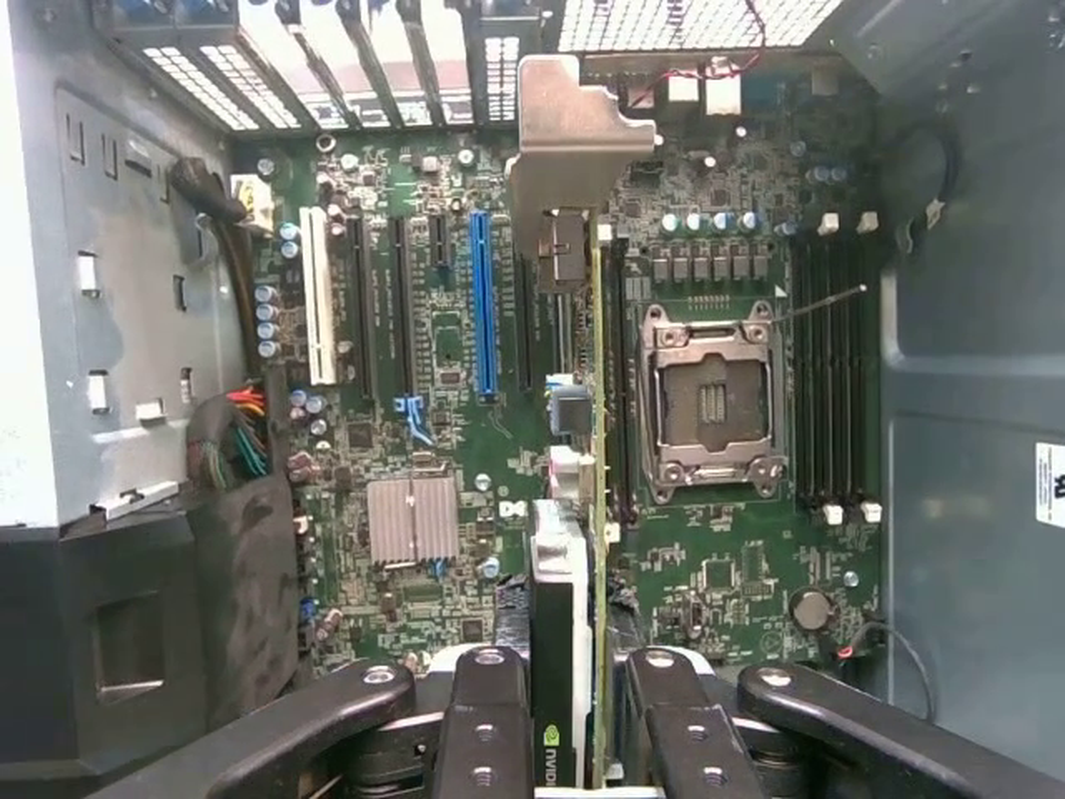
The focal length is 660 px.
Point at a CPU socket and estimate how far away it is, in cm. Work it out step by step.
Position in the image: (711, 392)
Endpoints: (707, 322), (715, 483)
Apparent span = √((715 - 707)² + (483 - 322)²) = 161 px
Physical span ≈ 8.3 cm
Depth = focal length × physical span / apparent span = 660 × 8.3 / 161 = 34.0 cm
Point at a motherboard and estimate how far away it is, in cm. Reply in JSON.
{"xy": [438, 373], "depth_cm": 33.5}
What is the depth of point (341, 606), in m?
0.34
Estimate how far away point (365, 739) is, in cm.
9.2
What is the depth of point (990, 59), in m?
0.25
